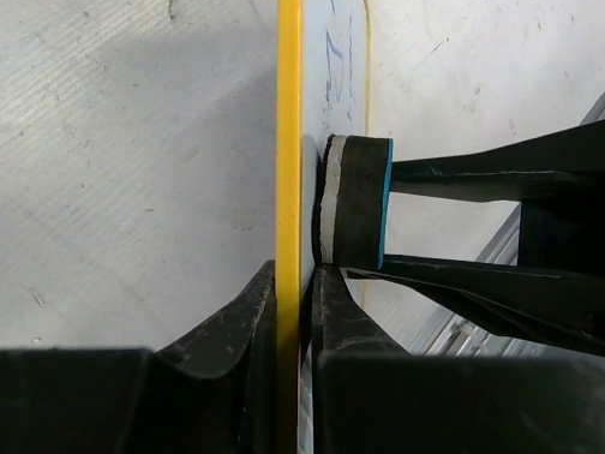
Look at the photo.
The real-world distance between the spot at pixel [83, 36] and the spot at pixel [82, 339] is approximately 5.9 inches.
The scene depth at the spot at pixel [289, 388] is 4.7 inches.
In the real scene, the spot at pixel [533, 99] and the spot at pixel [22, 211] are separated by 15.5 inches, point to point.
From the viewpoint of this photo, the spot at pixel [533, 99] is 15.9 inches away.
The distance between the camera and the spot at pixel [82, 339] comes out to 9.4 inches.
